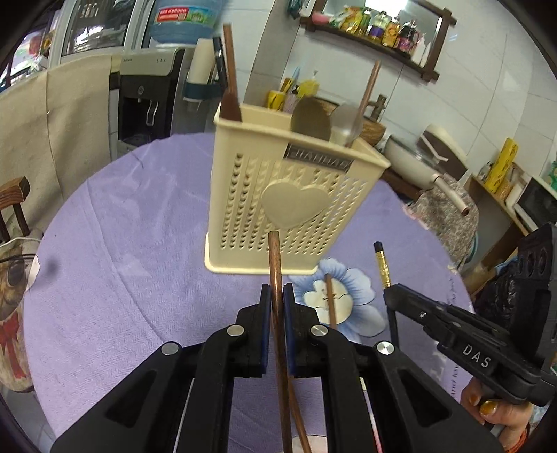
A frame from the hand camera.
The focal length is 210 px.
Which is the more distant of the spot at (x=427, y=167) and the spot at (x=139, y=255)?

spot at (x=427, y=167)

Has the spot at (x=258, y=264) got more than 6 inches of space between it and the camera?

Yes.

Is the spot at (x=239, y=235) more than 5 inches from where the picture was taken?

Yes.

